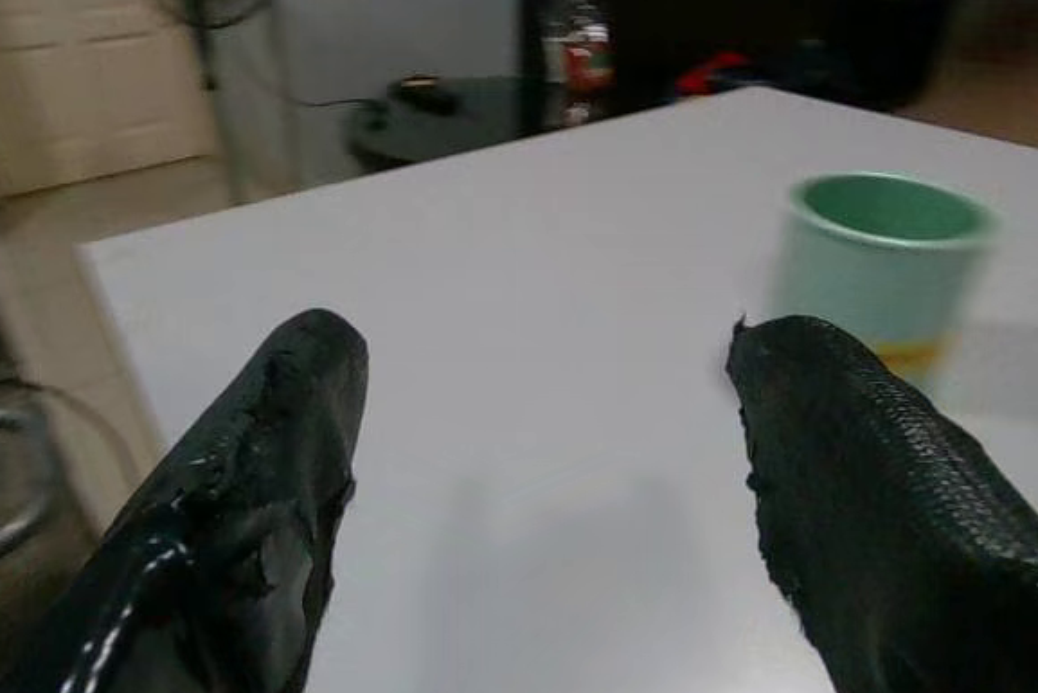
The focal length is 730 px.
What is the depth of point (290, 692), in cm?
7.2
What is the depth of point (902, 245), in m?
0.276
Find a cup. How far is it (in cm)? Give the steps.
Location: (873, 265)
Edge pixels: (786, 218), (960, 299)
Size in the image = sqrt((960 - 786)^2 + (299 - 218)^2) = 192 px
Real size: about 7.4 cm
Depth = focal length * real size / size in the image = 730 * 7.4 / 192 = 28.1 cm
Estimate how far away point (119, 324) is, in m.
0.406
